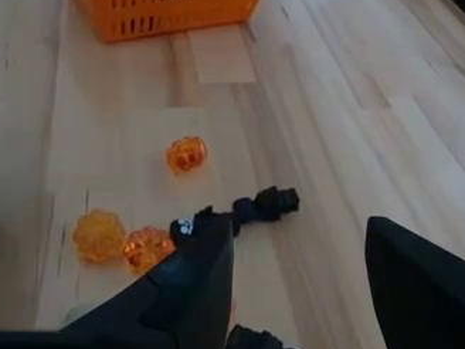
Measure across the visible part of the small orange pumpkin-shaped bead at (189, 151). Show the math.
Actual span: about 2.3 cm
Opposite edges: (167, 163), (204, 144)
Span in the image = sqrt((204 - 167)^2 + (163 - 144)^2) = 42 px
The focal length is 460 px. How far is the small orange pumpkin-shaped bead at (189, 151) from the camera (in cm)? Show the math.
Distance from the camera = focal length * actual span / span in the image = 460 * 2.3 / 42 = 25.2 cm
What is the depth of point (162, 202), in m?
0.244
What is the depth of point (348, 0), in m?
0.451
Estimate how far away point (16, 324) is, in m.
0.188
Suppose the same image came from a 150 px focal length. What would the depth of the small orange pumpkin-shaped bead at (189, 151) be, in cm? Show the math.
Distance from the camera = focal length * actual span / span in the image = 150 * 2.3 / 42 = 8.2 cm
